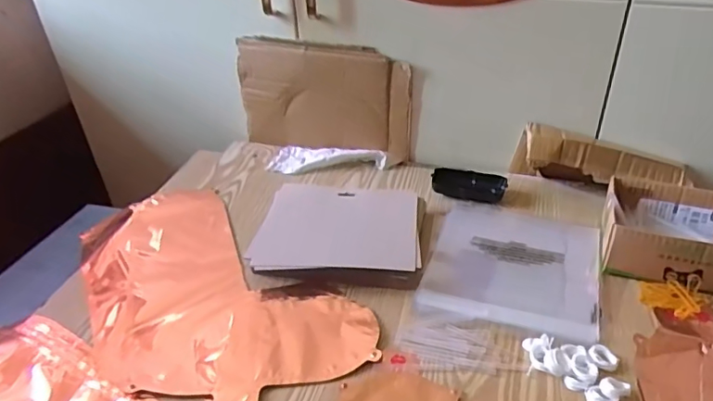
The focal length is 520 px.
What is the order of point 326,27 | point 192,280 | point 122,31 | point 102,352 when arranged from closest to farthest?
point 102,352 < point 192,280 < point 326,27 < point 122,31

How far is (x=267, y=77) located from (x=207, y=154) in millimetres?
162

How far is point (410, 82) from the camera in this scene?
0.81m

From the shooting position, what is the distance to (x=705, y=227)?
0.65m

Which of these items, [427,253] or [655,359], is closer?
[655,359]

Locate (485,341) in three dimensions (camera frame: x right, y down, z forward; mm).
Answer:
(137, 149, 537)

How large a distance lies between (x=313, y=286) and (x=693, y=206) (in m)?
0.50

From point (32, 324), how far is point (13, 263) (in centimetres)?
16.3

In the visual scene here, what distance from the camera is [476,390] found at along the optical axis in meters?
0.49

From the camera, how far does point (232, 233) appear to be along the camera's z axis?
0.72 m

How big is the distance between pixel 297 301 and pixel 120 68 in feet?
2.88

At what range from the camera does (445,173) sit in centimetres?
79.1

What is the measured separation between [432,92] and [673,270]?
1.406 feet

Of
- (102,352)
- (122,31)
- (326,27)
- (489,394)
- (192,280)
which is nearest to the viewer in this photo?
(489,394)

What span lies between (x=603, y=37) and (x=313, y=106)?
17.78 inches

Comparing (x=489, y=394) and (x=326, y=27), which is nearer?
(x=489, y=394)

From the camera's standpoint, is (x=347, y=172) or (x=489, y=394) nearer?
(x=489, y=394)

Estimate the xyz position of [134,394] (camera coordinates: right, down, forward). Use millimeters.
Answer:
(-208, 185, 509)

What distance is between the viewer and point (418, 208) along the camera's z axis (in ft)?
2.33

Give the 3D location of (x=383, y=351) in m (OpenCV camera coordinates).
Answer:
(0.028, 0.156, 0.531)

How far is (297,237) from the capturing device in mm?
671

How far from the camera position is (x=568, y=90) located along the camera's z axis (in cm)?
76.8

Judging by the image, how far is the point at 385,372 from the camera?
1.672 feet
